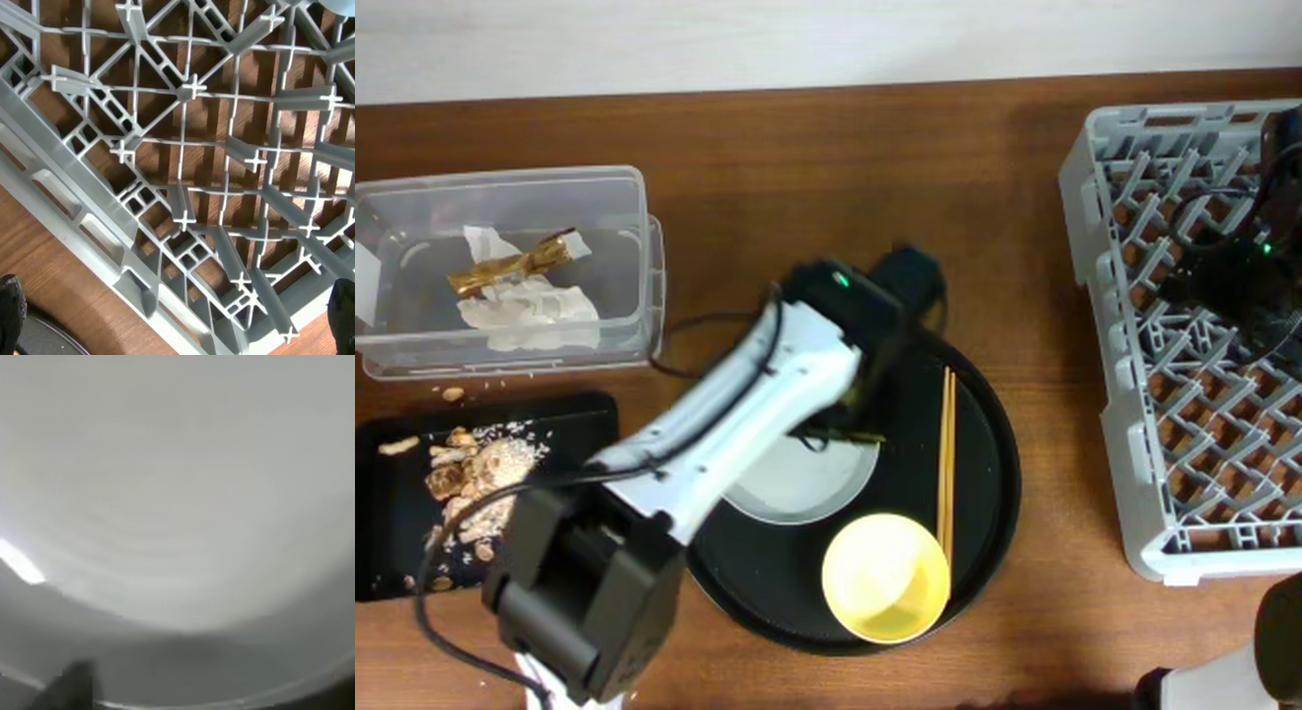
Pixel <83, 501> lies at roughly 19 centimeters from the camera.
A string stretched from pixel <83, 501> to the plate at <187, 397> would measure 5 centimeters.
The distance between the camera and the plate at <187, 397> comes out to 17 centimeters.
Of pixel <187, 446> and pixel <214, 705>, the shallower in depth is pixel <187, 446>.
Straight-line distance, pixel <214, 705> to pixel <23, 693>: 7 centimeters.
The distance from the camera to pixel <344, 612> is 20 centimeters.
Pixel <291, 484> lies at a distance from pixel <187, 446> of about 3 centimeters.
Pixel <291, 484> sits 18 centimeters from the camera.
